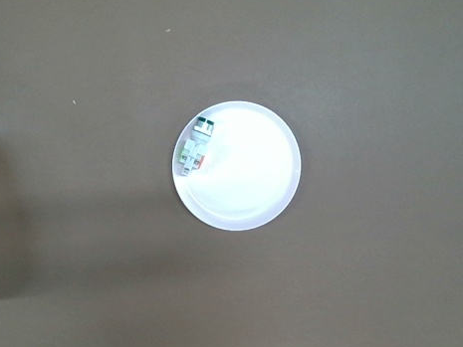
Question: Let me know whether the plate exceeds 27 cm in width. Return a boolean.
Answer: False

